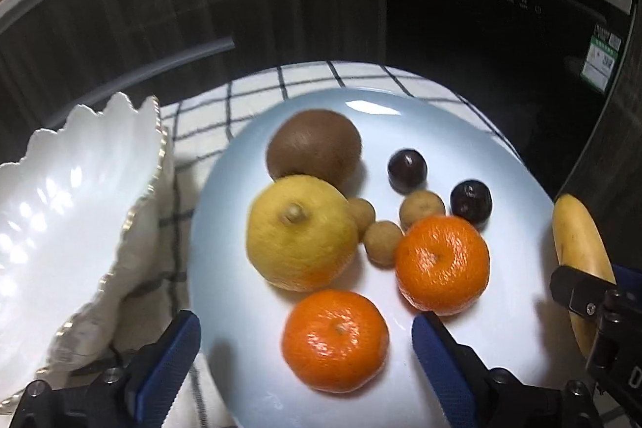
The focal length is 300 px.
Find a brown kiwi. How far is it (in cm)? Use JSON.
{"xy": [314, 148], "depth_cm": 16.6}
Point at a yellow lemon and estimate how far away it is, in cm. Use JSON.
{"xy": [302, 233], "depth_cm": 11.8}
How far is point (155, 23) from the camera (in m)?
0.52
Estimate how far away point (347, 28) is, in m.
0.68
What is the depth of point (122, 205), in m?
0.22
